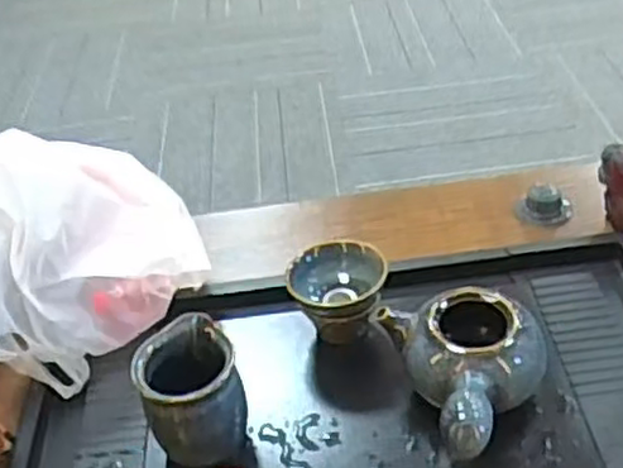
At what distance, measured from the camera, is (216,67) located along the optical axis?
2487 mm

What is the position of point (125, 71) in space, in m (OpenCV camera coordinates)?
(-0.535, -0.468, 2.443)

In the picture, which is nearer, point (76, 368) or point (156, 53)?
point (76, 368)

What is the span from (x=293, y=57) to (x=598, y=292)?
76.69 inches

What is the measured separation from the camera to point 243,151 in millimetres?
2054

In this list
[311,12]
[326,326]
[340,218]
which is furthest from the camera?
[311,12]

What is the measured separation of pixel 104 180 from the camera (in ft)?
2.231

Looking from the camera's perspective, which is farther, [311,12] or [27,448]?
[311,12]

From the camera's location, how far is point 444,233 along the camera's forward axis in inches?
29.82

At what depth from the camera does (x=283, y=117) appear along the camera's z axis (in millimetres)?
2184

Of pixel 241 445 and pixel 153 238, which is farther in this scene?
pixel 153 238

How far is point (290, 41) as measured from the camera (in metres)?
2.643

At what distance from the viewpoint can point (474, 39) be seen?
2.514 metres

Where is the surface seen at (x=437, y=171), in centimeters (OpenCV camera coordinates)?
(29.1, -14.4, 196.5)

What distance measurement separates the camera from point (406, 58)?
2387mm

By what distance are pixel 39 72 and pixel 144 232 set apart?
2015 millimetres

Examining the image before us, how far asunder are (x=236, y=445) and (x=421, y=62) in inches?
75.00

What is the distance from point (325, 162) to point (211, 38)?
913mm

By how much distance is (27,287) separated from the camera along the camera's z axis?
60.2 cm

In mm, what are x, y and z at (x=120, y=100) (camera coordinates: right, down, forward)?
(-518, -362, 2303)

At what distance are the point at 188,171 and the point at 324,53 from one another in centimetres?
73.3

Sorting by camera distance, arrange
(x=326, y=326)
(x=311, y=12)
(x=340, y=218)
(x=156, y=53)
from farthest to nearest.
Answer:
(x=311, y=12) > (x=156, y=53) > (x=340, y=218) > (x=326, y=326)

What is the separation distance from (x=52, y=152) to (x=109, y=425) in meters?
0.215
